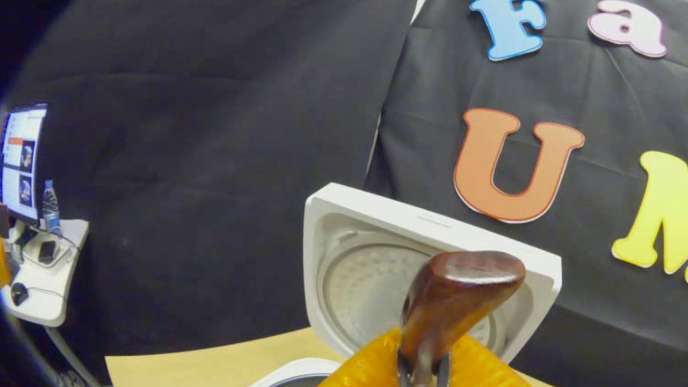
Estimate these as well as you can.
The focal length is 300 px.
* **the lid at x=344, y=244 depth from viewpoint:** 9.8 inches.
* **the spot at pixel x=240, y=326 depth from viewpoint:** 41.9 inches.
* **the spoon at x=462, y=289 depth from viewpoint:** 2.8 inches.
* **the spot at pixel x=345, y=244 depth from viewpoint:** 9.8 inches.
